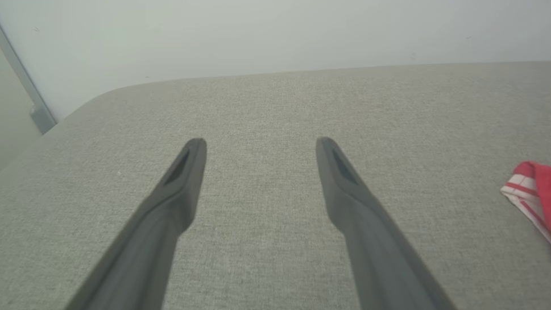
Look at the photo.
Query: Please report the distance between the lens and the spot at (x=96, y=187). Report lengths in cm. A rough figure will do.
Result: About 27 centimetres.
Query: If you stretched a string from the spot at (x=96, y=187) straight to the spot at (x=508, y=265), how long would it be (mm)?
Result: About 342 millimetres.
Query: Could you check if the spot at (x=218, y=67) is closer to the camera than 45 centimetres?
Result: No.
